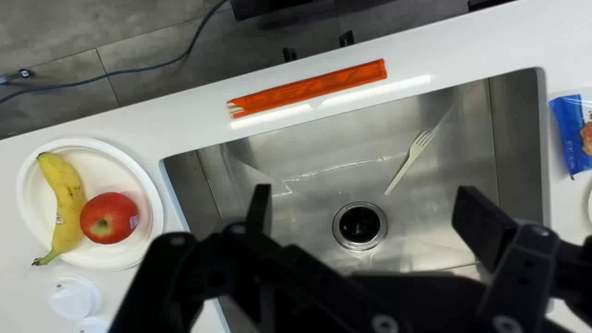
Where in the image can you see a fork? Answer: (409, 160)
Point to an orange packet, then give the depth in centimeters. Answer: (309, 88), 45.6cm
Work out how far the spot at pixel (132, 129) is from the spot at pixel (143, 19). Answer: 93.9cm
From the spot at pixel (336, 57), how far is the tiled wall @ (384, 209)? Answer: No tiled wall in view
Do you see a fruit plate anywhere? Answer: Yes
